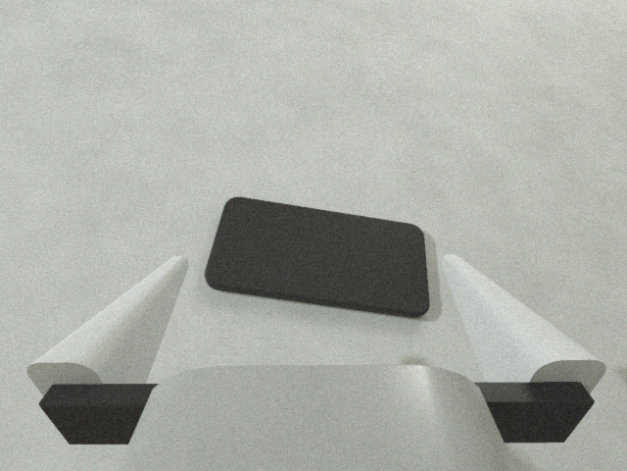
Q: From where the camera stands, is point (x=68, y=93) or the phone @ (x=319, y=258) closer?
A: The phone @ (x=319, y=258)
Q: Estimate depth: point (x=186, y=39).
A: 35.5 centimeters
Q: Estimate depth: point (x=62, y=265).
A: 21.8 centimeters
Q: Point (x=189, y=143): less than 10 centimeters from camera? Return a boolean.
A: False
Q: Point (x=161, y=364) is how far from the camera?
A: 19.6 centimeters
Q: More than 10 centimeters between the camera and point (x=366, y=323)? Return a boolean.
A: True
